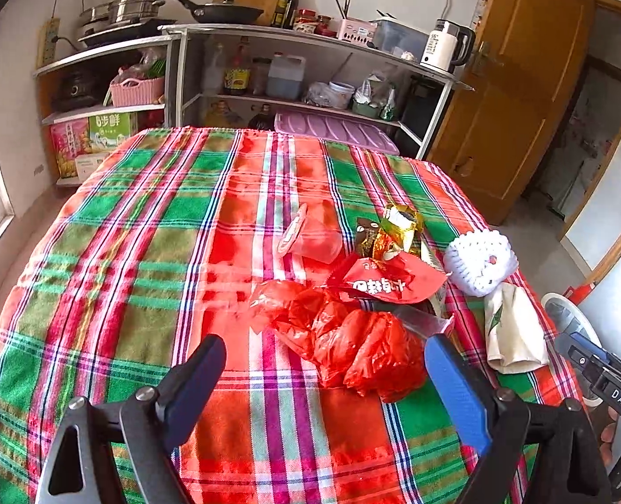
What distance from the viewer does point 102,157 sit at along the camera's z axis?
0.886 meters

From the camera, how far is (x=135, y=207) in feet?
0.776

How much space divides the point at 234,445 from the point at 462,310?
220 millimetres

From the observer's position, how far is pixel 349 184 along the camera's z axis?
0.348 m

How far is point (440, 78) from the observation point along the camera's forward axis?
846mm

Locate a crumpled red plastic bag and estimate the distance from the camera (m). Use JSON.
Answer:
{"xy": [350, 342], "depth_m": 0.135}

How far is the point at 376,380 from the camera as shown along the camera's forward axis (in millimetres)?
128

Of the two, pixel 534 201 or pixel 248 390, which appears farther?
pixel 534 201

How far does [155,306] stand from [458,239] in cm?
26.4

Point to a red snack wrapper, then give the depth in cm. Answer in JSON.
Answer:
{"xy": [390, 282], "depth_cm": 19.6}

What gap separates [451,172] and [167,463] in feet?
4.861

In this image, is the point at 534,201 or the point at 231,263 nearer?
the point at 231,263

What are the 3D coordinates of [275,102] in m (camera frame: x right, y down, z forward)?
(-0.160, -0.667, 1.083)

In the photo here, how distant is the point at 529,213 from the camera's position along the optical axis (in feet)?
6.515

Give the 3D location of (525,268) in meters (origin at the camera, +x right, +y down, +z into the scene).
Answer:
(1.291, 0.086, 1.275)

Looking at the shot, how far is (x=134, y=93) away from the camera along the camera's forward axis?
2.305 feet

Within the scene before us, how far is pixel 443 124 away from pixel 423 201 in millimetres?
975

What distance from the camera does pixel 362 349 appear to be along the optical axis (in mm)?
131

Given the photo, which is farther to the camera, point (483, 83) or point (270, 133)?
point (483, 83)
